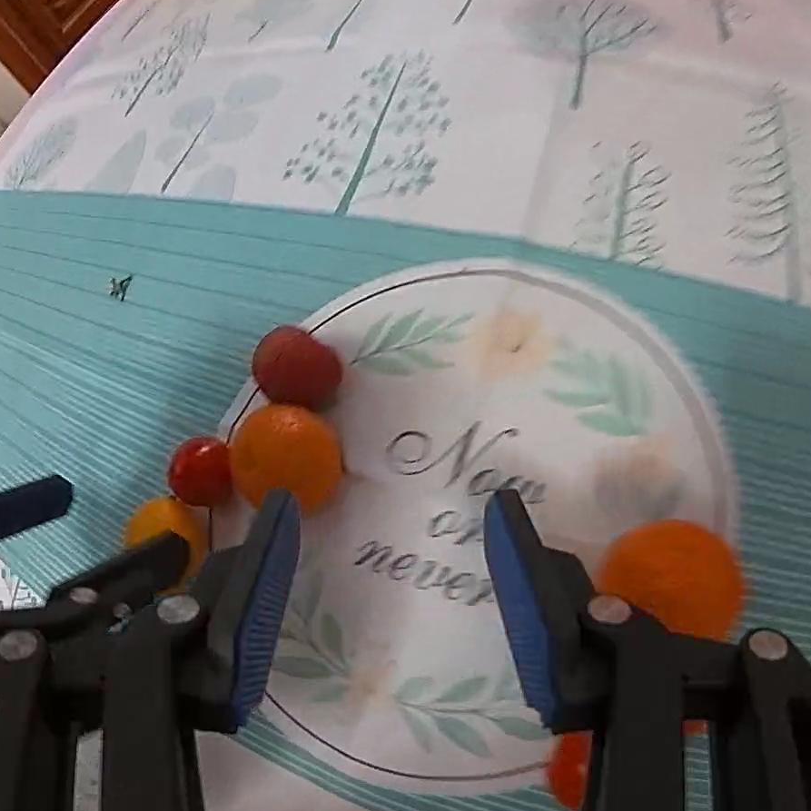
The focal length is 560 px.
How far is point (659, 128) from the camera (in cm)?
23.1
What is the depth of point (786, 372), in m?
0.172
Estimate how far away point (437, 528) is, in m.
0.187
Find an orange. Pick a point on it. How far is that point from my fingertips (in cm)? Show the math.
Where the fingertips would meet: pixel (395, 511), depth: about 12.9 cm
Orange: pixel (280, 445), depth: about 18.1 cm
Ahead = object depth - fingertip depth = 18.1 - 12.9 = 5.2 cm
Right of the fingertips: about -3.8 cm
Down from the fingertips: about -0.8 cm
Total distance = sqrt(ahead^2 + right^2 + down^2) = sqrt(5.2^2 + (-3.8)^2 + (-0.8)^2) = 6.5 cm
